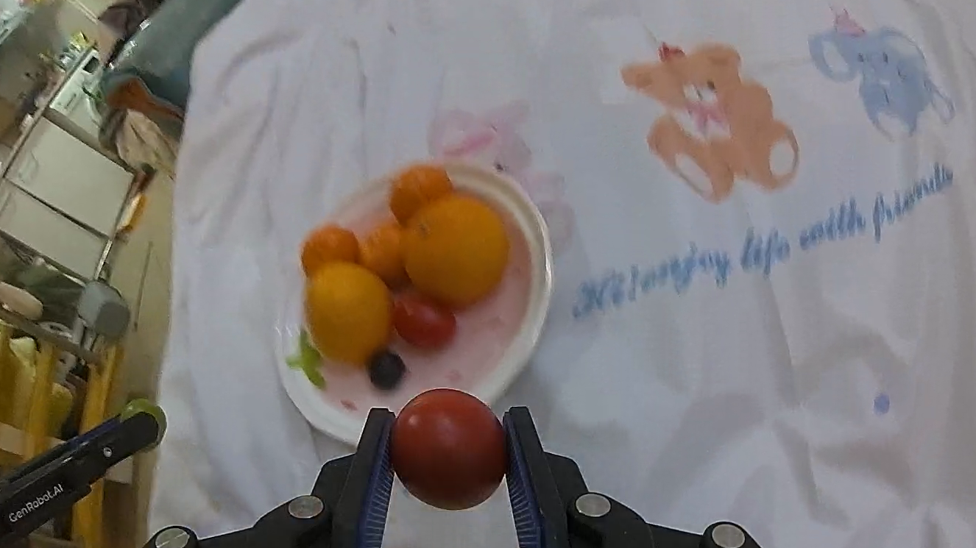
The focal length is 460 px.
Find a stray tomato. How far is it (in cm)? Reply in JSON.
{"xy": [449, 453], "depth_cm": 10.2}
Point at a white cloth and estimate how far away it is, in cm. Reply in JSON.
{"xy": [825, 387], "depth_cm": 16.3}
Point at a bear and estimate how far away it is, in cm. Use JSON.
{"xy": [718, 131], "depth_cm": 23.3}
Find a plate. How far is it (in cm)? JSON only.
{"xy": [497, 333], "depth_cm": 26.4}
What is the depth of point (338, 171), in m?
0.372
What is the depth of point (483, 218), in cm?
25.6
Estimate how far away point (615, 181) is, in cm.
25.3
